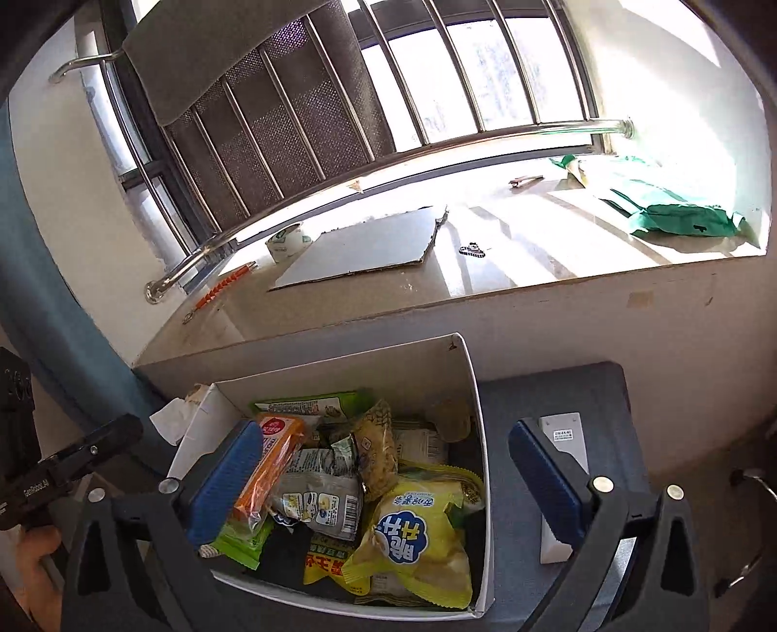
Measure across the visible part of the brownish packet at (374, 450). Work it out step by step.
True size ≈ 3.4 cm
Edge pixels: (357, 454), (397, 447)
Apparent size = √((397 - 357)² + (454 - 447)²) = 41 px
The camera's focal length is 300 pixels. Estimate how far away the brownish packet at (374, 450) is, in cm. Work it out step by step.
Depth = focal length × true size / apparent size = 300 × 3.4 / 41 = 24.9 cm
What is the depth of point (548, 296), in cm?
25.0
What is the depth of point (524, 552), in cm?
18.1
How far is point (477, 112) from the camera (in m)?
0.47
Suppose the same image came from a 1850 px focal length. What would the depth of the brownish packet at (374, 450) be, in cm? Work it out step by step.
Depth = focal length × true size / apparent size = 1850 × 3.4 / 41 = 153.4 cm
